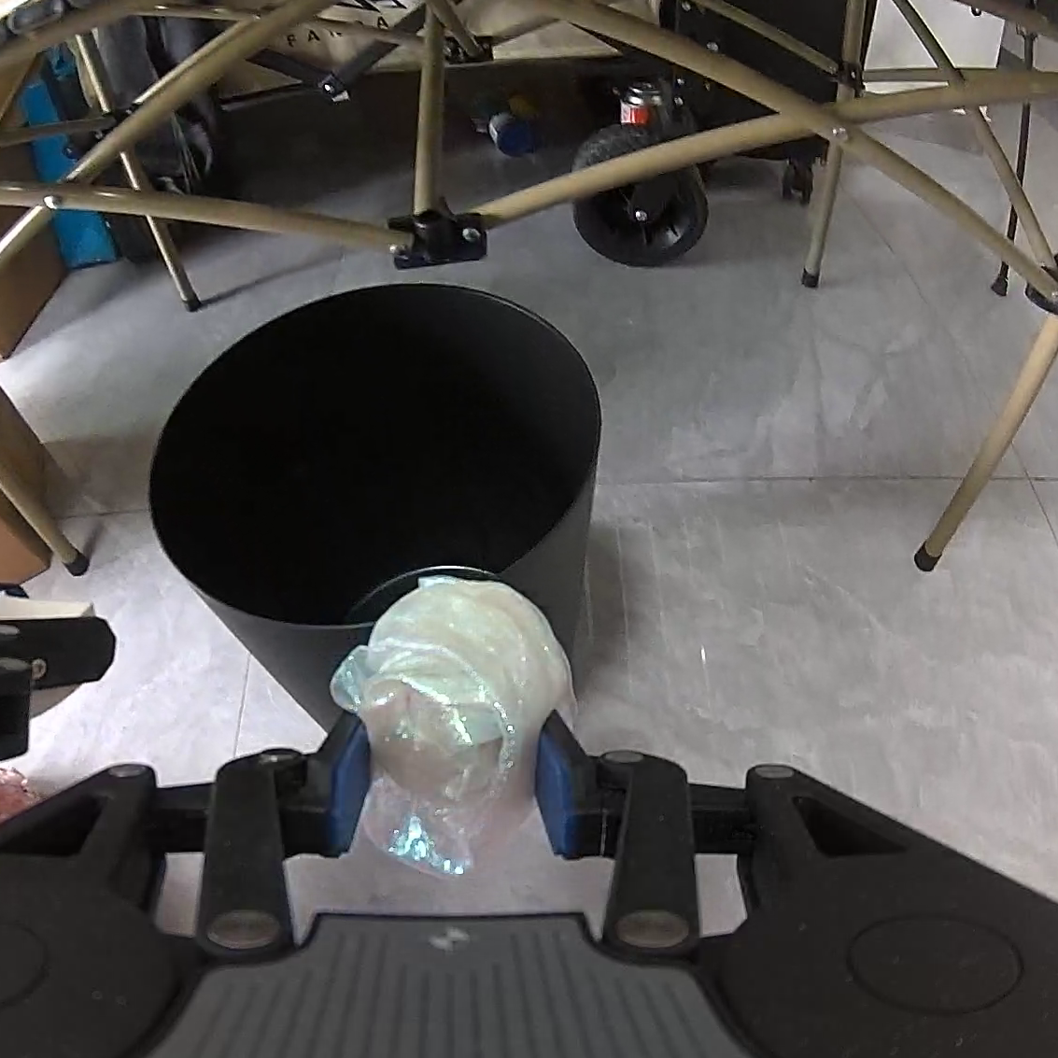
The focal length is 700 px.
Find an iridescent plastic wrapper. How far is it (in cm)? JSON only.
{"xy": [457, 682], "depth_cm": 12.5}
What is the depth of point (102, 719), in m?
0.55
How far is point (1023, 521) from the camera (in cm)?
54.4
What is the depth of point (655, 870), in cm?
6.6
